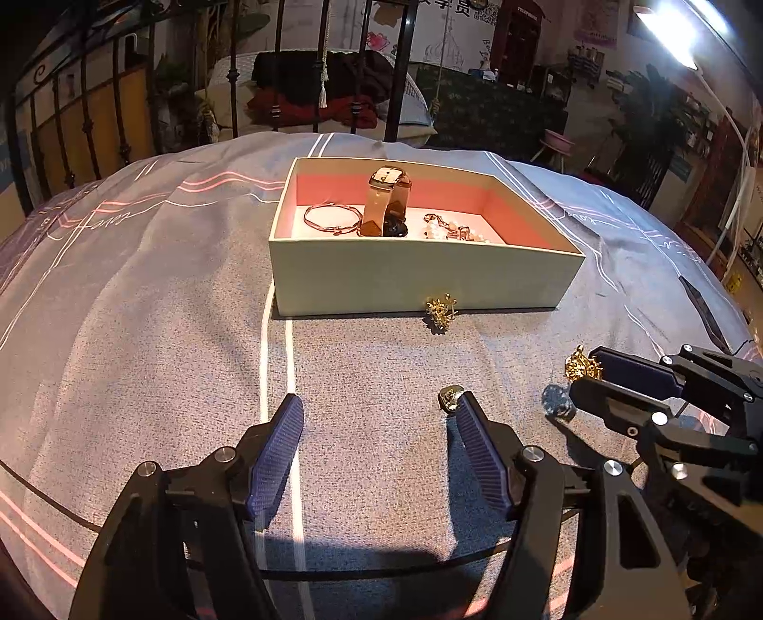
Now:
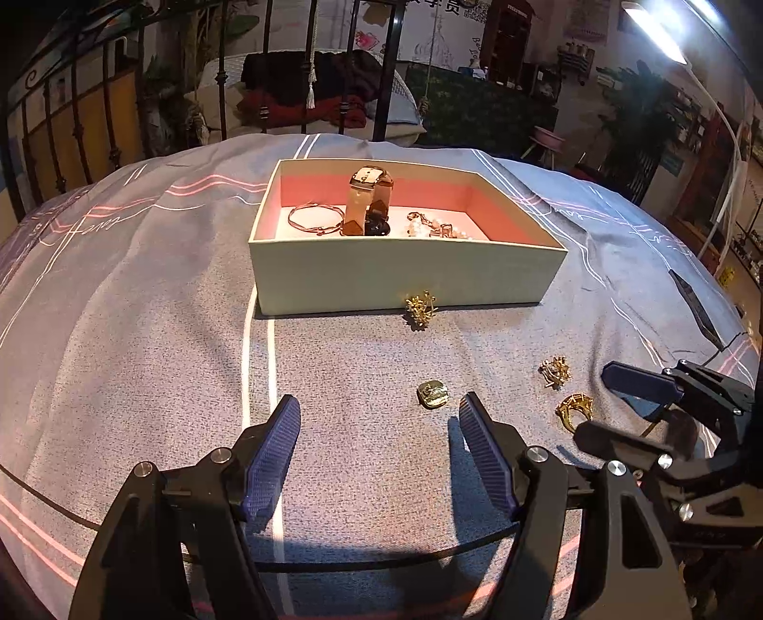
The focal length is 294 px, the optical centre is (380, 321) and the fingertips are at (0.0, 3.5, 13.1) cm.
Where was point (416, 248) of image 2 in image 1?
[435, 250]
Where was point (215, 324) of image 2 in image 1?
[231, 324]
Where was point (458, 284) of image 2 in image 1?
[477, 288]
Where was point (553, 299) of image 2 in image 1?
[569, 304]
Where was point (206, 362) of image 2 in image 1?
[222, 364]
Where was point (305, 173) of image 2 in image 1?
[321, 172]
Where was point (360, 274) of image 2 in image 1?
[382, 276]
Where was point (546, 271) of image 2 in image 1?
[563, 276]
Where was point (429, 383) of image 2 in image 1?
[450, 388]
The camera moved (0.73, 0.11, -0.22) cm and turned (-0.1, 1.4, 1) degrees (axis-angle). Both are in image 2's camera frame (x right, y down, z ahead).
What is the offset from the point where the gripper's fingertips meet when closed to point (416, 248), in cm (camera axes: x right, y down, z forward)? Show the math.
Same point in image 1: (435, 250)
Lens distortion: too large to triangulate
Depth by eye ≈ 14.6 cm
Right of the camera = (x - centre x) · depth / focal length = (416 - 380) · 14.6 / 294 = 1.8 cm
Down from the camera = (y - centre y) · depth / focal length = (248 - 321) · 14.6 / 294 = -3.6 cm
Offset = (right, down, depth) - fingertips = (1.8, -3.6, 14.6) - (0.0, 3.5, 13.1) = (1.8, -7.1, 1.5) cm
Would the fingertips close on that exact spot? no
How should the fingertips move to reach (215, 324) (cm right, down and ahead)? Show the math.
Same point in image 1: (231, 324)
Lens distortion: too large to triangulate
Depth by eye ≈ 14.3 cm
Right of the camera ≈ -9.1 cm
Down from the camera ≈ 0.2 cm
Offset = (right, down, depth) - fingertips = (-9.1, 0.2, 14.3) - (0.0, 3.5, 13.1) = (-9.1, -3.3, 1.2) cm
Would the fingertips close on that exact spot? no
